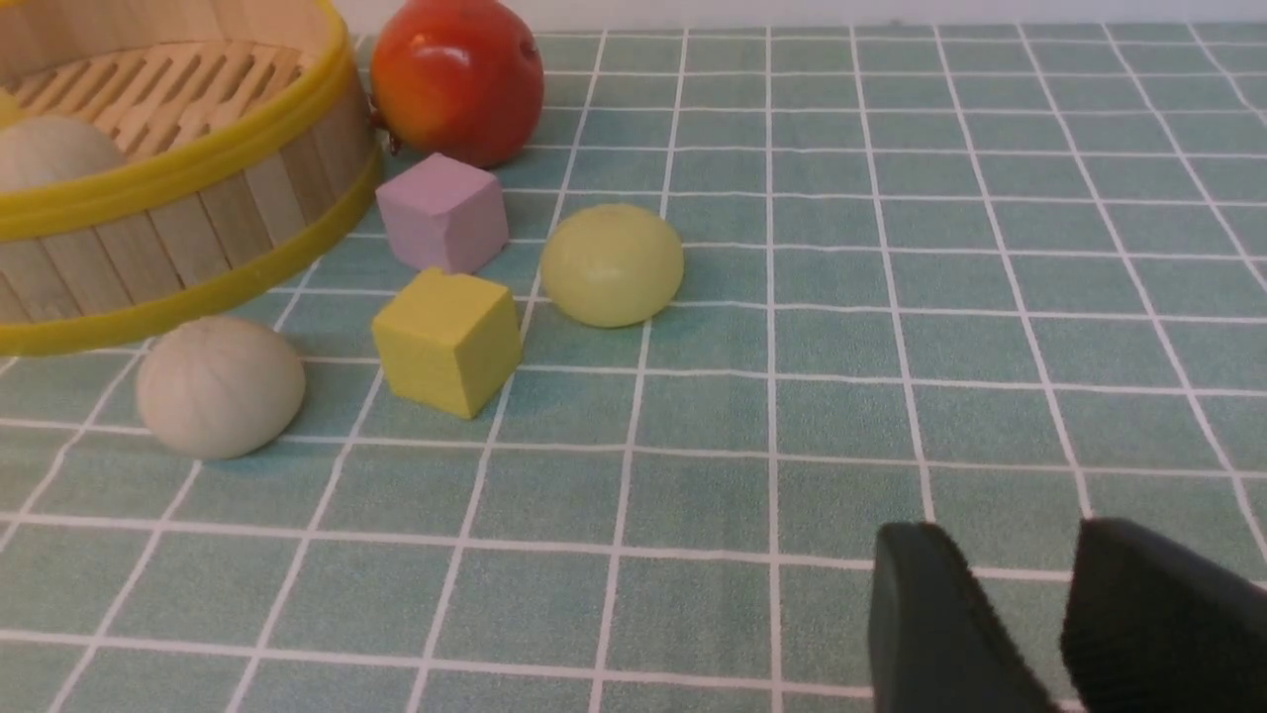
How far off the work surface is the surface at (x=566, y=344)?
roughly 0.0 cm
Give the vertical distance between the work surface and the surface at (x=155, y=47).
roughly 3.2 cm
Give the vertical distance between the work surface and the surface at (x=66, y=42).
roughly 4.0 cm
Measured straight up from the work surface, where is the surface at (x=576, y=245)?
roughly 3.4 cm
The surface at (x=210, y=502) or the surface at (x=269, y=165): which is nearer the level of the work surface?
the surface at (x=210, y=502)
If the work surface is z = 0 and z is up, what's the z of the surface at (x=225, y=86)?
roughly 2.8 cm
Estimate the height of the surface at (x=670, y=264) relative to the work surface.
roughly 2.3 cm
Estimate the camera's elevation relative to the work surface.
roughly 23.1 cm
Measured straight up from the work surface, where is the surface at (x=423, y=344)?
roughly 3.2 cm
